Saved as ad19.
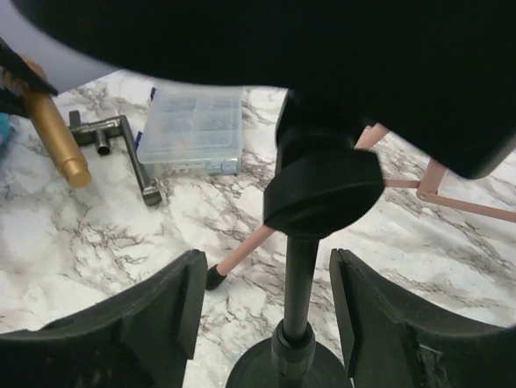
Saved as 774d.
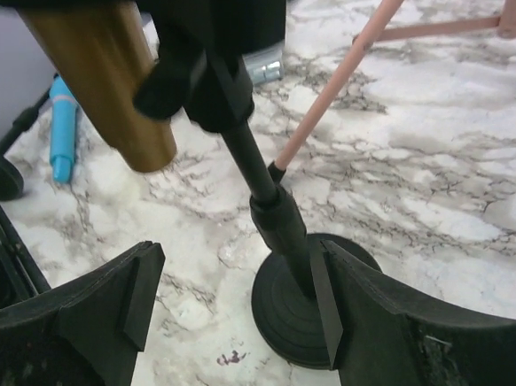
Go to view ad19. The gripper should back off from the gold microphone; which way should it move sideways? right
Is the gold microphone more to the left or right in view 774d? left
